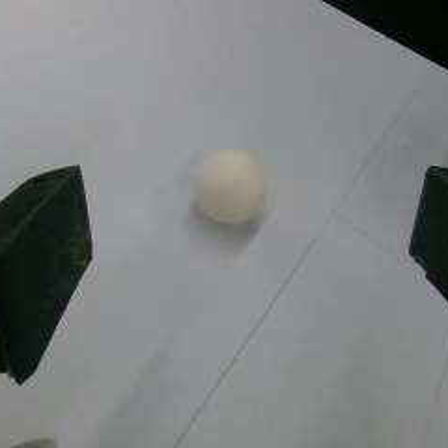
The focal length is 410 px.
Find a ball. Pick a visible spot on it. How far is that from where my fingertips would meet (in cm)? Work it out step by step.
Where the fingertips would meet: pixel (243, 206), depth ≈ 10.8 cm
Ball: pixel (232, 183), depth ≈ 20.1 cm
Forward = object depth − fingertip depth = 20.1 − 10.8 = 9.3 cm
Right of the fingertips ≈ -0.1 cm
Down from the fingertips ≈ -1.5 cm
Distance = √(forward² + right² + down²) = √(9.3² + (-0.1)² + (-1.5)²) = 9.4 cm
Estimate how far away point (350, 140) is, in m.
0.297
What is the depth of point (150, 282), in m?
0.199
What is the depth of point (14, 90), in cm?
25.1
